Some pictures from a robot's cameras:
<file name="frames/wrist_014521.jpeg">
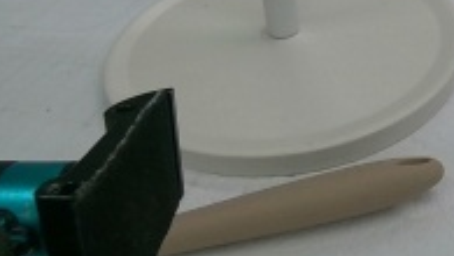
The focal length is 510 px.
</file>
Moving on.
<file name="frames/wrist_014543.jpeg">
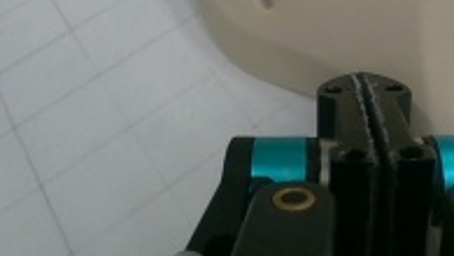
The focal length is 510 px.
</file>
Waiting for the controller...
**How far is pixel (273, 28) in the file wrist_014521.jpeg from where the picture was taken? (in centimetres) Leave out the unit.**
28.8

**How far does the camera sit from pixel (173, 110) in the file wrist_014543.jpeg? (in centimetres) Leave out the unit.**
12.4

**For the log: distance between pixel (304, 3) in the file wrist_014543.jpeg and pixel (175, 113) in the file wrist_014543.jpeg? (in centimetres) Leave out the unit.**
4.0

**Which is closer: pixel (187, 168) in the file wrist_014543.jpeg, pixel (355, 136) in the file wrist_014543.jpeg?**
pixel (355, 136) in the file wrist_014543.jpeg

